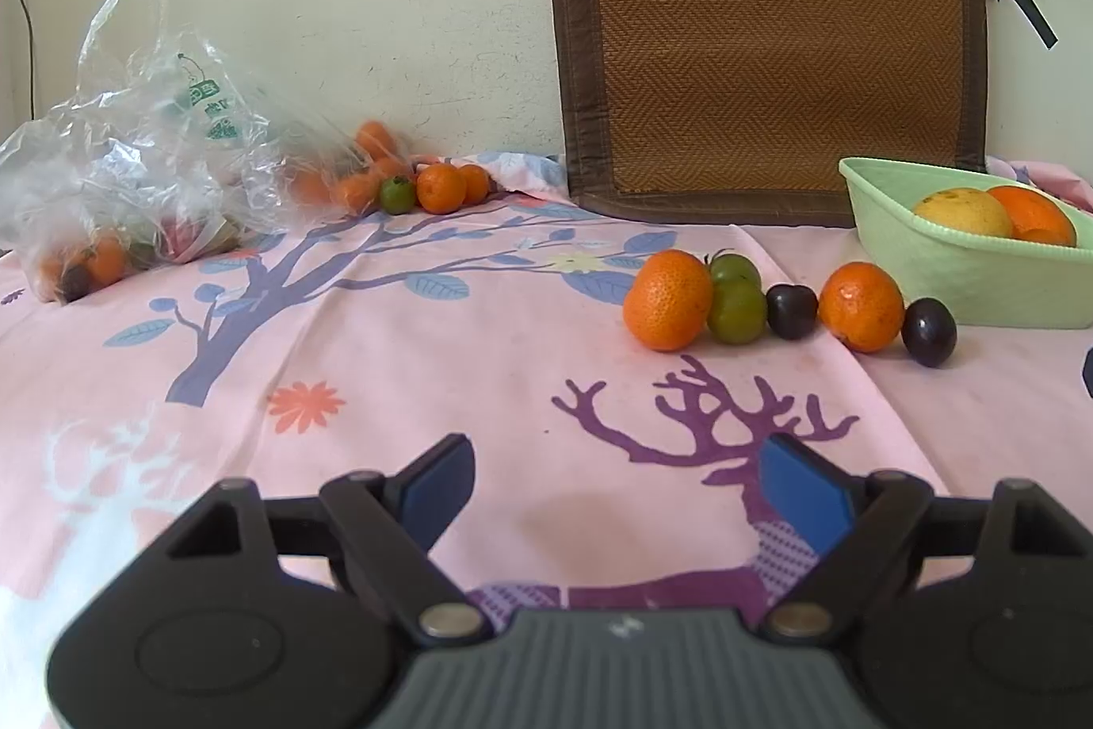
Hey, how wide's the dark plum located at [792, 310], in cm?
About 2.3 centimeters
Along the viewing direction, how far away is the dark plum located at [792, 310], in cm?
About 25.3 centimeters
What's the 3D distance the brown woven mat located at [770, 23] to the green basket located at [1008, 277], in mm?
About 292 millimeters
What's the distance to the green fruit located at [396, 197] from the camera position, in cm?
About 41.0 centimeters
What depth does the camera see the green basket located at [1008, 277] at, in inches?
About 10.0 inches
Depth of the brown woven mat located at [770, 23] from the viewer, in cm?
About 43.4 centimeters
